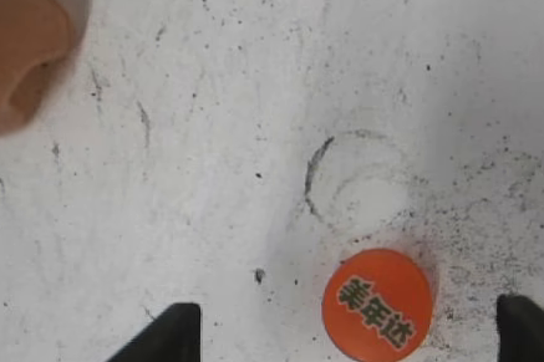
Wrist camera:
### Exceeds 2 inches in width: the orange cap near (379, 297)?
Nope

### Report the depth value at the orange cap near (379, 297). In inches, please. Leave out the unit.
6.2

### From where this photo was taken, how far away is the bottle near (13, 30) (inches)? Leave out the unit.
6.0

